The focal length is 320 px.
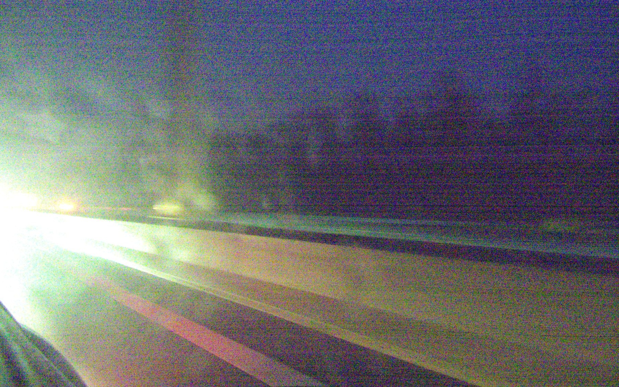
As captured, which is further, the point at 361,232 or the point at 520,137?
the point at 520,137

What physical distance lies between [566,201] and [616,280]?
50.9 meters

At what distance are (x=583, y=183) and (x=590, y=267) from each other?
5226 cm

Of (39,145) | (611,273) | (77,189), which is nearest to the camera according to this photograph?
(611,273)

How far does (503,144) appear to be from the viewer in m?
47.9

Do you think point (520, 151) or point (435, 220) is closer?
point (435, 220)

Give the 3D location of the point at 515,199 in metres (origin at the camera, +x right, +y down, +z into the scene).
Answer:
(31.21, 1.02, 47.68)

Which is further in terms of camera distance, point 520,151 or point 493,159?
point 493,159

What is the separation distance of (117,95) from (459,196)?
5572 cm

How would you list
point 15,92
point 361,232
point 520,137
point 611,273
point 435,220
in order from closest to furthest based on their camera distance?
point 15,92 < point 611,273 < point 361,232 < point 435,220 < point 520,137

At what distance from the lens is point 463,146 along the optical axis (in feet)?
155

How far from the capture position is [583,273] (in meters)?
2.29

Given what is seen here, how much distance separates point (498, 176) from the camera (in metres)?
64.2

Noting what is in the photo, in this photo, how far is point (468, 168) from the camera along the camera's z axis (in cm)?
4831

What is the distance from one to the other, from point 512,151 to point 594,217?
2955 cm

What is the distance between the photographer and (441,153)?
49.9 metres

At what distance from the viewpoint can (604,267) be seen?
2660 millimetres

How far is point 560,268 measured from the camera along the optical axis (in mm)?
2392

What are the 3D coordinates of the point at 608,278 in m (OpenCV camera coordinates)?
(2.07, 0.57, 2.19)

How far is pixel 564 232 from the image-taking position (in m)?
16.7

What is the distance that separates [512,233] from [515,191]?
35.2m

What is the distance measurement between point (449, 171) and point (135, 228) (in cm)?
5144

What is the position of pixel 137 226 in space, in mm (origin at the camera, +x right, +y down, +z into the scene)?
(-3838, 752, 7396)
